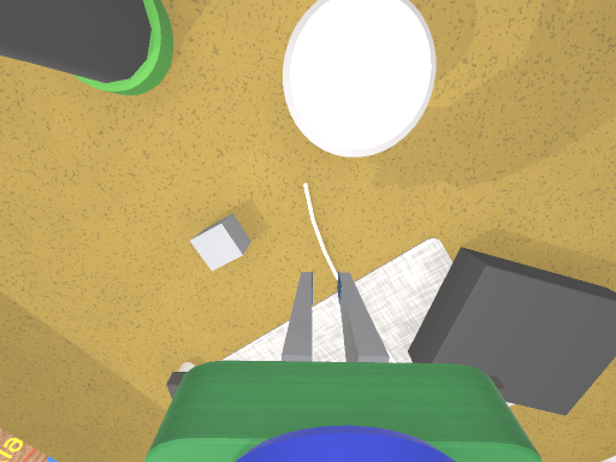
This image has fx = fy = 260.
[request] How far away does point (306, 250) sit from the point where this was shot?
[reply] 271 mm.
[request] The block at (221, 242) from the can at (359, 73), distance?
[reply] 171 mm.
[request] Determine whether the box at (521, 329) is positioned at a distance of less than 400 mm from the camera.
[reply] Yes.
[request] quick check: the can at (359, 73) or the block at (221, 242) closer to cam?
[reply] The can.
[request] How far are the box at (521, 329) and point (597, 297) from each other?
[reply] 67 mm.
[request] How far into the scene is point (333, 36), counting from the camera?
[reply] 118 mm.
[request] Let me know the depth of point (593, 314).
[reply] 238 mm.
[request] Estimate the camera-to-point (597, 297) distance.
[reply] 232 mm.
